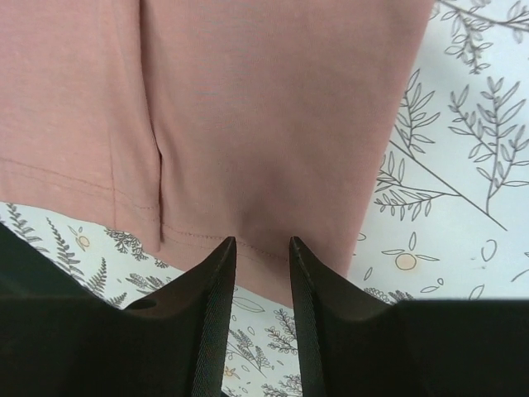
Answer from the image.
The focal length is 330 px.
### Side of the wrinkled pink cloth at (180, 124) with respect to the end effector: left or right?
Aligning the TCP with the wrinkled pink cloth at (180, 124) requires a shift to the left.

### Along the line the hand is pointing, how far ahead of the fingertips does the wrinkled pink cloth at (180, 124) lie in millimetres?
In the pointing direction, the distance still to close between the jaws and the wrinkled pink cloth at (180, 124) is 38 mm.

